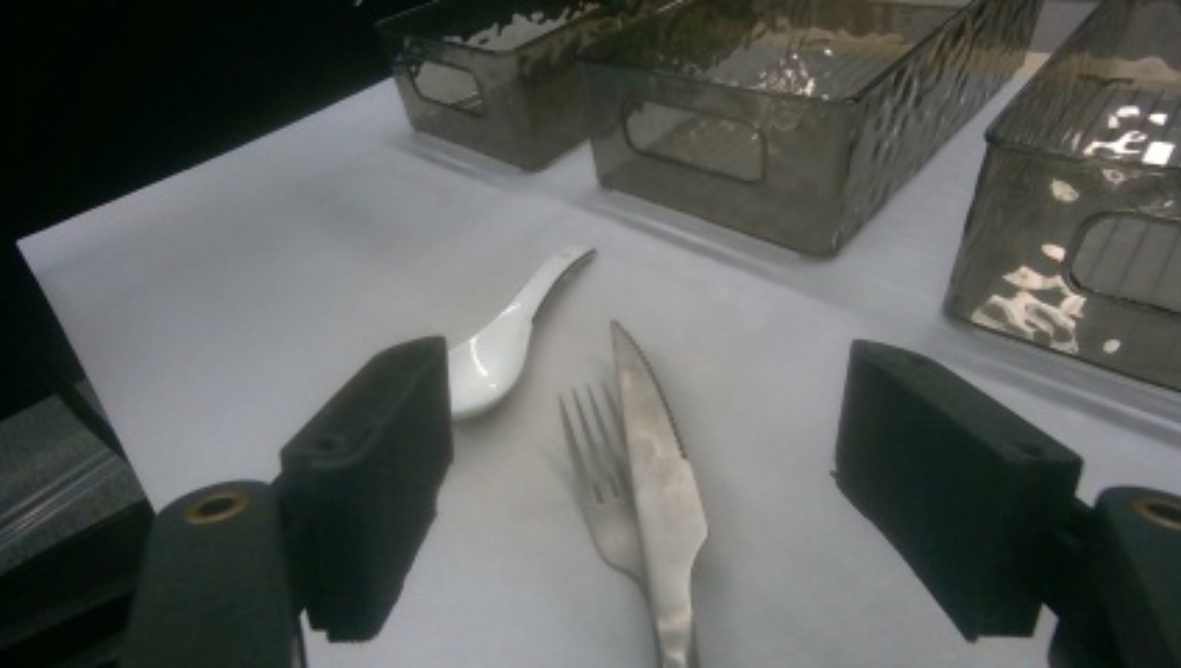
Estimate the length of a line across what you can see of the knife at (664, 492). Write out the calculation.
Actual size ≈ 1.9 cm
Endpoints: (636, 496), (697, 488)
Size in the image = √((697 - 636)² + (496 - 488)²) = 62 px
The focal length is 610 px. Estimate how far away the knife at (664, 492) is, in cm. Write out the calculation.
Depth = focal length · actual size / size in the image = 610 · 1.9 / 62 = 18.7 cm
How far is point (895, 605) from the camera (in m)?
0.169
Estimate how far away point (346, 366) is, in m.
0.281
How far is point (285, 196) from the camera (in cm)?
42.3
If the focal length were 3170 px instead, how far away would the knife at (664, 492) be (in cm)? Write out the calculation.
Depth = focal length · actual size / size in the image = 3170 · 1.9 / 62 = 97.1 cm
